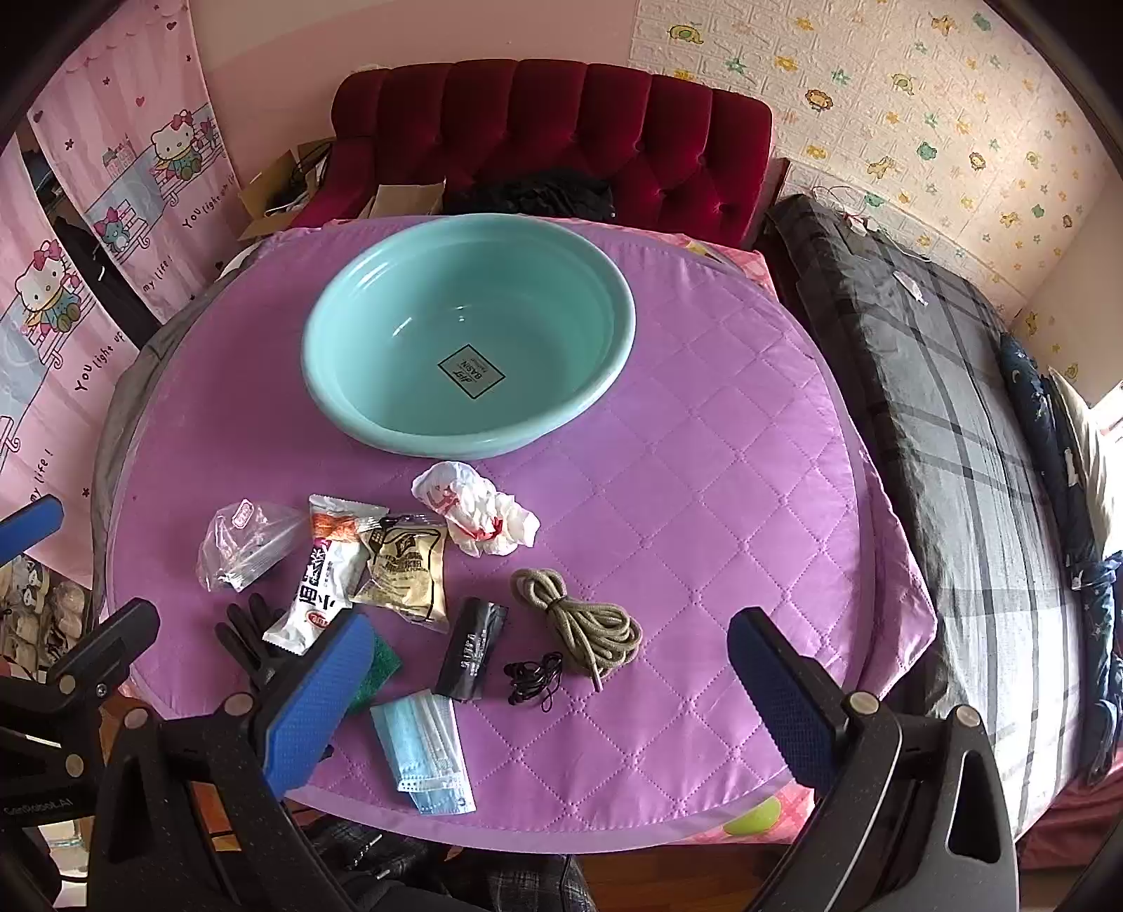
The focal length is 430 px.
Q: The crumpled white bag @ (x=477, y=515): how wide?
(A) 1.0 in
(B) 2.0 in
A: B
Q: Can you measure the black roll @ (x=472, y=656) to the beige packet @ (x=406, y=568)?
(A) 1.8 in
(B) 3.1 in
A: B
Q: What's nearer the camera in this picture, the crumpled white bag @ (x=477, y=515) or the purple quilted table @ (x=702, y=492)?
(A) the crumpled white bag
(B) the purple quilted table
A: A
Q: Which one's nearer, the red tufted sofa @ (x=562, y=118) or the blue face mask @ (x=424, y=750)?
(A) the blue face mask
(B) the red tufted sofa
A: A
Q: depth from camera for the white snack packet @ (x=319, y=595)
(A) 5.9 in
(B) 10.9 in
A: B
